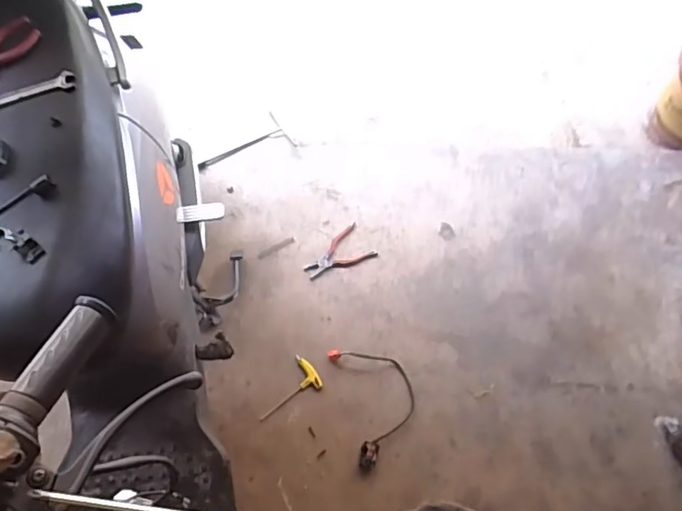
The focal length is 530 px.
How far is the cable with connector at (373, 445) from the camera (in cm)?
134.2
